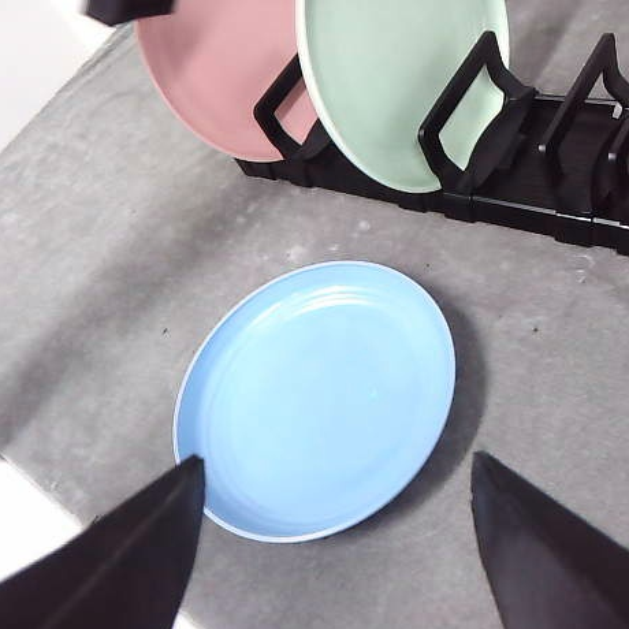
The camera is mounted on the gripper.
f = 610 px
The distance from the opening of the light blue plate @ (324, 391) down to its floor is 2.0cm.
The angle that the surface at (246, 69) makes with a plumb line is 24°.
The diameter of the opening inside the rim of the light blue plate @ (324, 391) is 18.8cm.
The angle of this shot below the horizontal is 48°.
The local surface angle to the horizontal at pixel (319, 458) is 3°.
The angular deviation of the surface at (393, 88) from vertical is 18°.
